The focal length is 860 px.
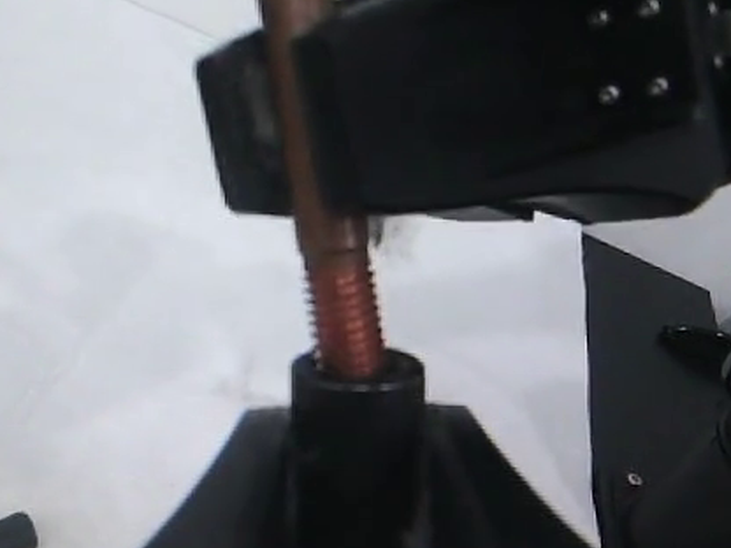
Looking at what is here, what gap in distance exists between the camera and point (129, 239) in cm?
52.3

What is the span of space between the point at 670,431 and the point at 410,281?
0.658 feet

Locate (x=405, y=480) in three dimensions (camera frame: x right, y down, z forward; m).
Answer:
(0.005, 0.025, 0.106)

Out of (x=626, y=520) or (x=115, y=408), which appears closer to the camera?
(x=115, y=408)

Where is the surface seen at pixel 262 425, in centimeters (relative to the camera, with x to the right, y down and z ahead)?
(-1.3, 1.9, 10.8)

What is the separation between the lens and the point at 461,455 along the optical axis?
0.100 meters

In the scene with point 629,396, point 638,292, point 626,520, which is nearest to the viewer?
point 626,520

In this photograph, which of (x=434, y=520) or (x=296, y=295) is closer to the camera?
(x=434, y=520)

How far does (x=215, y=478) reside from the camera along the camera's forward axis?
9.5 cm

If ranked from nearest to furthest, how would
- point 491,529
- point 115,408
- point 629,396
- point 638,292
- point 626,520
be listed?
point 491,529, point 115,408, point 626,520, point 629,396, point 638,292

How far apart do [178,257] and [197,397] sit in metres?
0.109

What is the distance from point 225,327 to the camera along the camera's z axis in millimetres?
501

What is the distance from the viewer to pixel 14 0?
67.0 centimetres

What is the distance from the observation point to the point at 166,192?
0.570m

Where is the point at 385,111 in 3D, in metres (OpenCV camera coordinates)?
(0.002, -0.020, 0.103)

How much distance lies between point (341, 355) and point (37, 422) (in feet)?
1.127

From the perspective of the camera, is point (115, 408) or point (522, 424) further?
point (522, 424)

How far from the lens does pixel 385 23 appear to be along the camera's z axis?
10.1 centimetres

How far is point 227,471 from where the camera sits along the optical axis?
0.317 ft

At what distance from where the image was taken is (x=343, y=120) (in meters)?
0.103

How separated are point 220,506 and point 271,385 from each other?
0.398 m

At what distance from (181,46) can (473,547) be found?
2.278 ft

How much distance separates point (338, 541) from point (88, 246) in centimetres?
43.3
